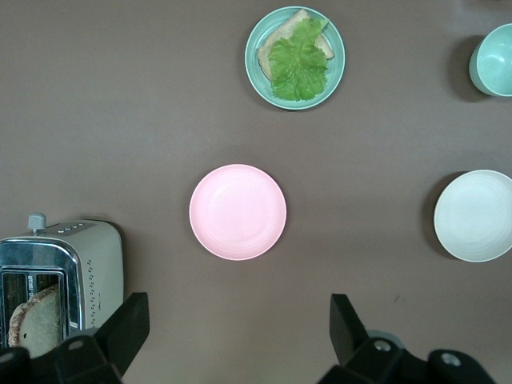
From the camera's view, to reach the pink plate located at 238,213, which way must the beige plate located at 474,215 travel horizontally? Left
Estimate the width of the pink plate located at 238,213: is it above 12cm? Yes
